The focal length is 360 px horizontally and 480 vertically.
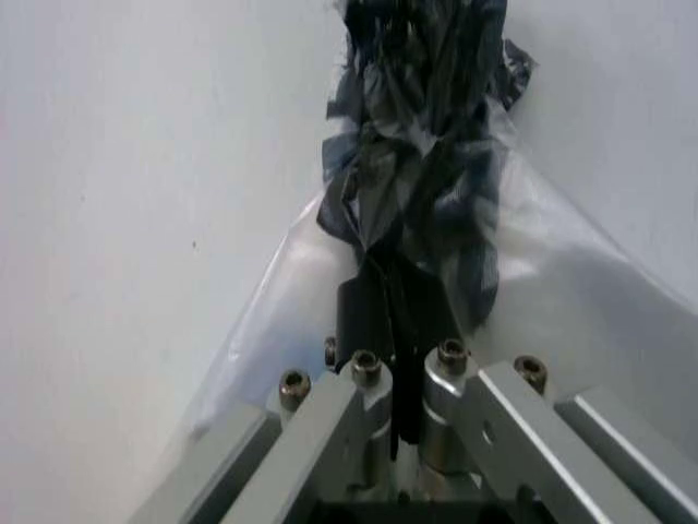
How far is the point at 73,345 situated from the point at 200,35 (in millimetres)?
169

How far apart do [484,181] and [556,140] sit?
40 mm

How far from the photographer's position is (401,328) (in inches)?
4.08

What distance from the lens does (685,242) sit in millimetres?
128

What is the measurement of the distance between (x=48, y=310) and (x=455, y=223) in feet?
0.872

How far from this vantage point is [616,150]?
0.444ft

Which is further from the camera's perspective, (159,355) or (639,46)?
(159,355)

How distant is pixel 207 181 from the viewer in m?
0.194

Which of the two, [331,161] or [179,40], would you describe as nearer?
[331,161]

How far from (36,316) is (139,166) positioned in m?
0.117

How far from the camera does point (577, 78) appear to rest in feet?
0.460

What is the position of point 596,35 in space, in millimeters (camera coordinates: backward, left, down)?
(-139, -100, -68)

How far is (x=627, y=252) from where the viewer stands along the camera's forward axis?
131mm

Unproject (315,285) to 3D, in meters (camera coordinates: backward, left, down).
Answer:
(-0.169, 0.014, 0.007)

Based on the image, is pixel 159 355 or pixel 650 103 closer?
pixel 650 103

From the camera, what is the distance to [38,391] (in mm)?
241

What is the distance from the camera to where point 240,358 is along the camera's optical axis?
18.4 centimetres

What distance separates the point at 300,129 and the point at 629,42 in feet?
0.457

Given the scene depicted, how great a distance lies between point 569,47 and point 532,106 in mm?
22

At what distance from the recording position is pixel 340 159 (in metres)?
0.140

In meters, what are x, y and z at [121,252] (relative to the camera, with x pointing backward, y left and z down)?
(-0.215, 0.136, -0.006)
